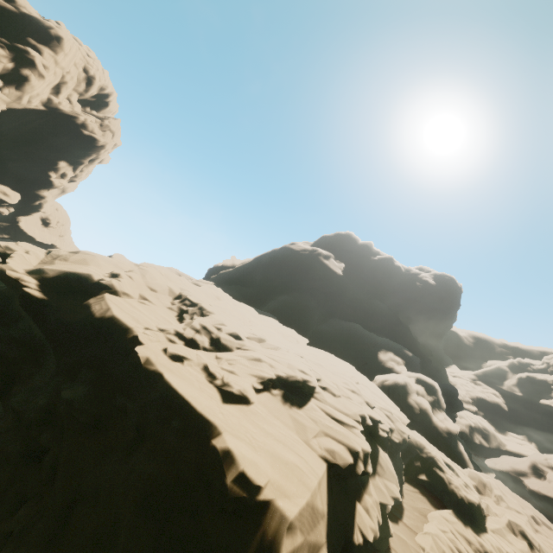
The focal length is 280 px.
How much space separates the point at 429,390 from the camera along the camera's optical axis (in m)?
30.7

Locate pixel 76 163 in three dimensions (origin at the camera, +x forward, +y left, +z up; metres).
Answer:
(57.12, 41.33, 23.30)

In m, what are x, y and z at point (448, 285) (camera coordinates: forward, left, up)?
(56.72, -35.18, -1.86)

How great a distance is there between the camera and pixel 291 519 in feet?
26.4

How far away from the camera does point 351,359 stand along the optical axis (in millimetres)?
37812

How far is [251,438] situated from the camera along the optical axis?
10.0 m

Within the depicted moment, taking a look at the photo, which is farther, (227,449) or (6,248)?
(6,248)

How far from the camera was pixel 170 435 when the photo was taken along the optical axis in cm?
938

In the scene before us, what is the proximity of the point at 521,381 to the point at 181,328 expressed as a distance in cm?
7617

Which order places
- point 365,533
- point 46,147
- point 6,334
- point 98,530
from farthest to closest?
point 46,147 → point 6,334 → point 365,533 → point 98,530

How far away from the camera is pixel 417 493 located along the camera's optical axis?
57.8 ft

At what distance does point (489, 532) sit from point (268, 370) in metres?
16.7

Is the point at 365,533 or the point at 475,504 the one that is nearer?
the point at 365,533

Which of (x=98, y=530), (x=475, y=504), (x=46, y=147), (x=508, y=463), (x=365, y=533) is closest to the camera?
(x=98, y=530)

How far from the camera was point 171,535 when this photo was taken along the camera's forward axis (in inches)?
297

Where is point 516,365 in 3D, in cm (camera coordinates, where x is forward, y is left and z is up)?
(6575, -5702, -2127)

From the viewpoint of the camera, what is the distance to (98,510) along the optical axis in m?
8.13

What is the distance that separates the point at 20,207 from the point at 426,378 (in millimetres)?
77716

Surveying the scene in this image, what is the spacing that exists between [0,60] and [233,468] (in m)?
56.2

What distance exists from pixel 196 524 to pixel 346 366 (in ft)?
65.5

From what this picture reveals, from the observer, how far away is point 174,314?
688 inches

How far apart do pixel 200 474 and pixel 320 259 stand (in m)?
45.4

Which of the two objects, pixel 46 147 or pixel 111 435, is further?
pixel 46 147
